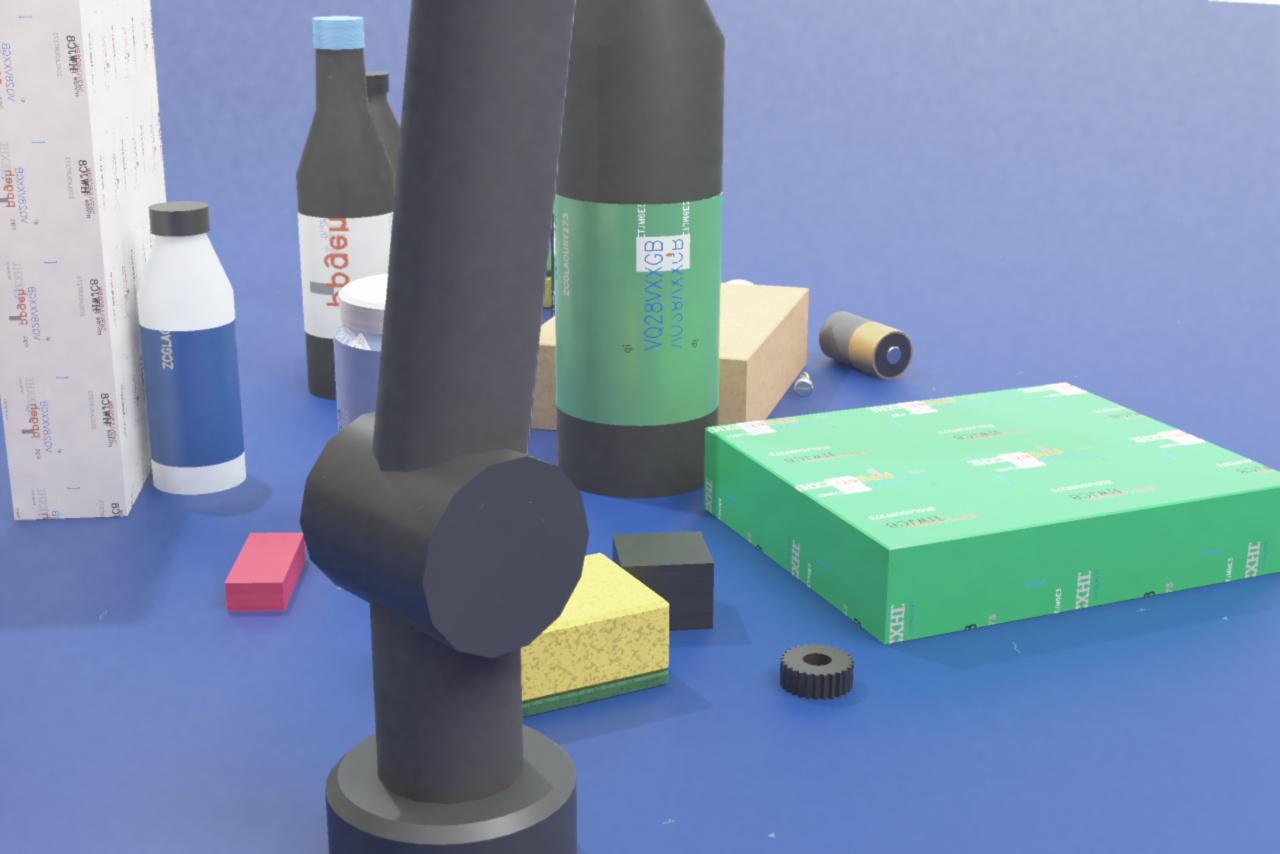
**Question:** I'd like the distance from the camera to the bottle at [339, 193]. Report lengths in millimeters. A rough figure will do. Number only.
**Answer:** 1019

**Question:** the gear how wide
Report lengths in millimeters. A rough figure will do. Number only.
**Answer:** 29

